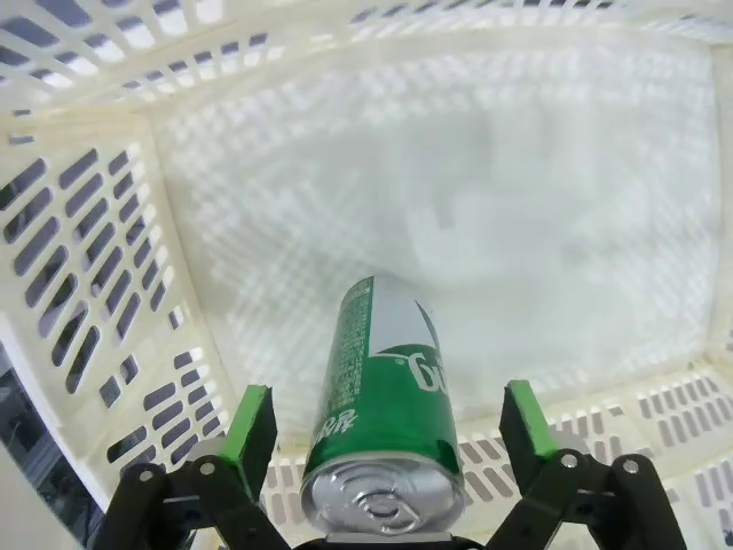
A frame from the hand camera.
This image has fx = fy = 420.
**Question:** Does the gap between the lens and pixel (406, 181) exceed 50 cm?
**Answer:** no

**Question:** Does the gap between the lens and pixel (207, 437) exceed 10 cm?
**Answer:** yes

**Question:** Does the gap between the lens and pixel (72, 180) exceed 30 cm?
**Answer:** no

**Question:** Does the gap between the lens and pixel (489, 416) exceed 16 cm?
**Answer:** yes

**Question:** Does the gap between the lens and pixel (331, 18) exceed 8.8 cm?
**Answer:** yes

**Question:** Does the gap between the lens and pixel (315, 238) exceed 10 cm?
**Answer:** yes

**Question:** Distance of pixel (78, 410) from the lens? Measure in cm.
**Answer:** 12.3 cm

